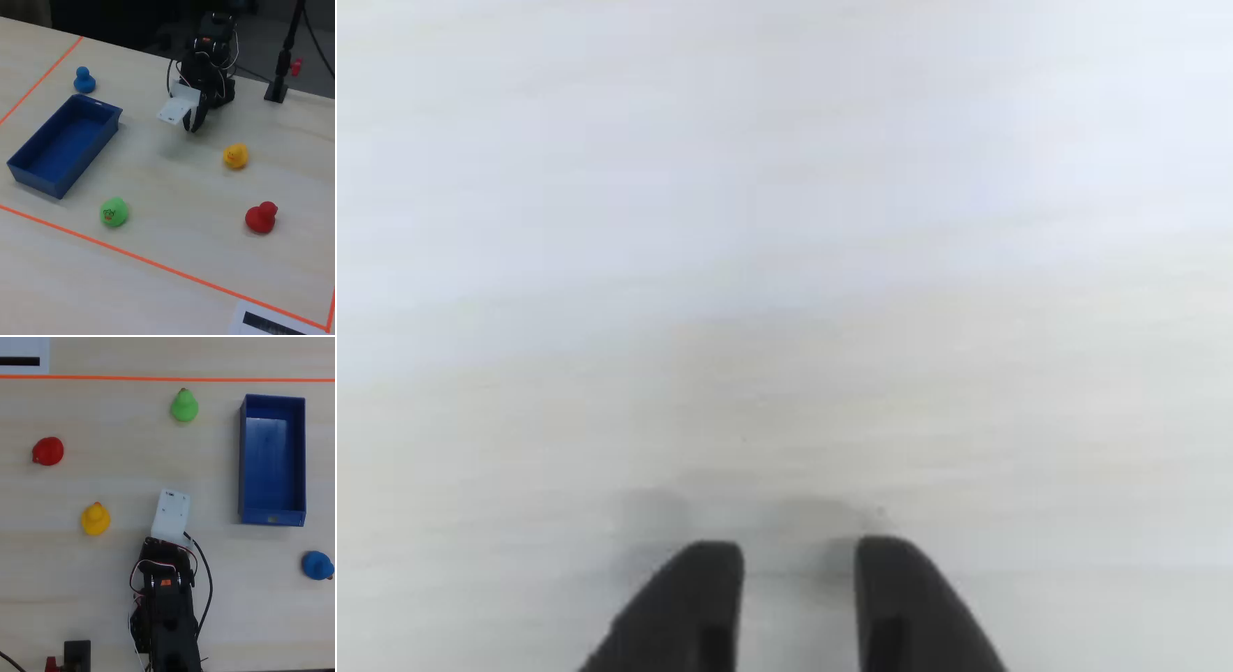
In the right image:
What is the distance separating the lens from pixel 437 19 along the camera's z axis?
12.0 cm

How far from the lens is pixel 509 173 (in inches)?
4.76

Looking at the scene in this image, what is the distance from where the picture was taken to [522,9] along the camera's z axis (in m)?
0.12

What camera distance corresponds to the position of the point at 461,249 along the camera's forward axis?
121 mm

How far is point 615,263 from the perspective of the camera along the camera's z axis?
0.395 ft

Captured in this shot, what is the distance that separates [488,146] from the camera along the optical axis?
0.396 ft

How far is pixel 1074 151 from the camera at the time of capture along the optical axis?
0.12 meters
